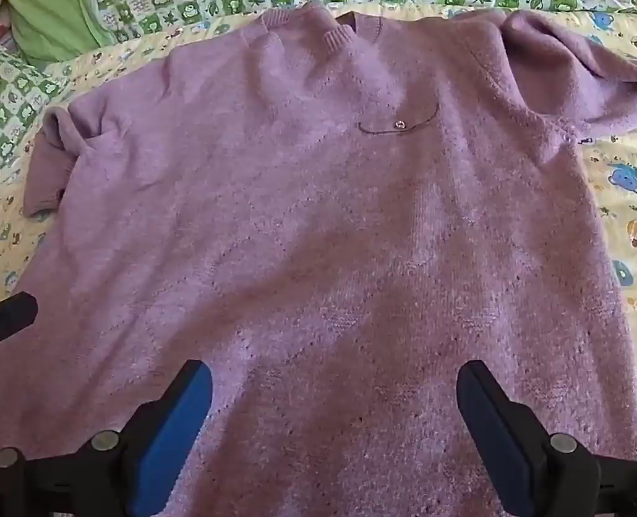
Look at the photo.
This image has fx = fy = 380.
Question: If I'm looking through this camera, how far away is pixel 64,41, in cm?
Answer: 54.0 cm

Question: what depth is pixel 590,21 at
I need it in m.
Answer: 0.329 m

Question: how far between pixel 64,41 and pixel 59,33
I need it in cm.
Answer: 2.2 cm

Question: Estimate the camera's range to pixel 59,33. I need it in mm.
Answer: 523 mm

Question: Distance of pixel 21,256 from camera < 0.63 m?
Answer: Yes

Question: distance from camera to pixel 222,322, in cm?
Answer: 22.8 cm

